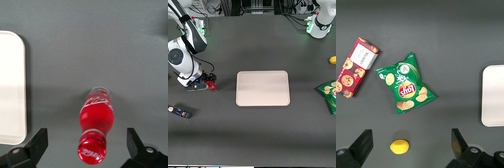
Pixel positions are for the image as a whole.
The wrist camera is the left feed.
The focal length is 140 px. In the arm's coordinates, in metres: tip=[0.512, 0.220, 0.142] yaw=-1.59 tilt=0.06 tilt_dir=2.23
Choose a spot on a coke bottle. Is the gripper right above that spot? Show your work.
Coke bottle: pixel (95, 130)
Spot straight below the gripper: (85, 130)
Gap right in the picture ≈ 0.012 m
Gap up in the picture ≈ 0.005 m
Picture right, in the arm's axes = (cos(yaw), sin(yaw)) = (cos(-1.59), sin(-1.59)) = (-0.019, -1.000)
Picture up, in the arm's axes = (-sin(yaw), cos(yaw)) = (1.000, -0.019)
Move = gap right × picture right + gap up × picture up = 0.012 × (-0.019, -1.000) + 0.005 × (1.000, -0.019) = (0.005, -0.012) m
Goal = tip + move = (0.512, 0.220) + (0.005, -0.012) = (0.517, 0.208) m
Length of the move = √(0.005² + (-0.012)²) = 0.013 m
Lined up (within 0.02 m)? 0.013 < 0.02, so yes
